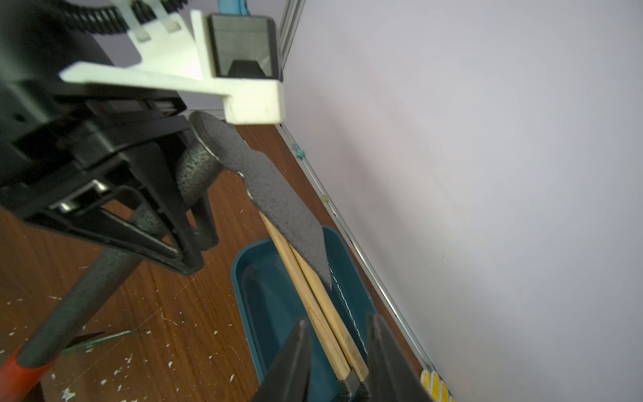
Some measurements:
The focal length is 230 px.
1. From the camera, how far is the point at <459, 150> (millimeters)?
397
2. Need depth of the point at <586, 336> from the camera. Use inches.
13.2
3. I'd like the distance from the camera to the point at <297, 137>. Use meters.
0.705
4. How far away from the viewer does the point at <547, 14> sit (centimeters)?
28.7
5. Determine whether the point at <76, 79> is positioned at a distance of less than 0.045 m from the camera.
Nope
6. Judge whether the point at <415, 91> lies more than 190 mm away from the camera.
Yep
